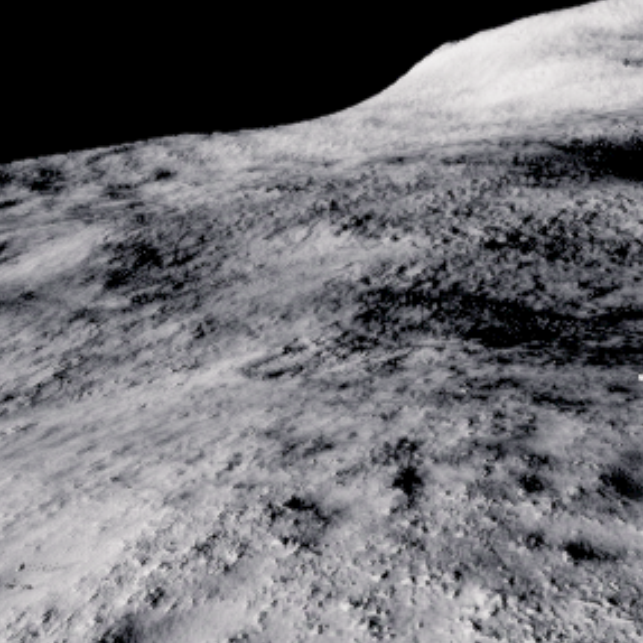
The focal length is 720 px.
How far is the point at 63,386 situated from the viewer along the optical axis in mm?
24937

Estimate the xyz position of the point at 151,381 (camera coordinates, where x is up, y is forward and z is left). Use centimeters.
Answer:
(-173, 2288, 522)

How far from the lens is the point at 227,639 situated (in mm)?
4833

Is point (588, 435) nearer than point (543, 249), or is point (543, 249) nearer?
point (588, 435)

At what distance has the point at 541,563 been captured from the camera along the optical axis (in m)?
4.83

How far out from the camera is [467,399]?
418 inches

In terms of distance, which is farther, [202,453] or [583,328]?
[583,328]

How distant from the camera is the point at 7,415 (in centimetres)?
2159

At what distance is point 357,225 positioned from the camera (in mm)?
61551

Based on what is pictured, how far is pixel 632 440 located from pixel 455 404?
3503 millimetres

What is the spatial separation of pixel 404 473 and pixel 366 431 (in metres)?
2.44

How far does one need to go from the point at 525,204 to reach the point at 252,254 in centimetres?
2249

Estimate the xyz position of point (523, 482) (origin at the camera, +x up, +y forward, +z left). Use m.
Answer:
(-1.36, 6.41, -1.76)

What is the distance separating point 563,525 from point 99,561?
160 inches

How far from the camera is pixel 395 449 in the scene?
836 centimetres

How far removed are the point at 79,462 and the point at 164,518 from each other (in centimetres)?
529

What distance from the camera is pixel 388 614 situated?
15.2 feet

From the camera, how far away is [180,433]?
42.7ft

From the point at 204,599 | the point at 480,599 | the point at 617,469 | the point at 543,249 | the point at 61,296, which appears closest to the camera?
the point at 480,599

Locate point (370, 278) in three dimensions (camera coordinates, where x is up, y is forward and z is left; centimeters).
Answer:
(252, 3985, -279)

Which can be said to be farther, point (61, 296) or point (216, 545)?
point (61, 296)

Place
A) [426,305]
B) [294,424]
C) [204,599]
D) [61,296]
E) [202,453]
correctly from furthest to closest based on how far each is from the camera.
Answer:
[61,296], [426,305], [294,424], [202,453], [204,599]

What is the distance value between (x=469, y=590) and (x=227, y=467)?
16.7 feet
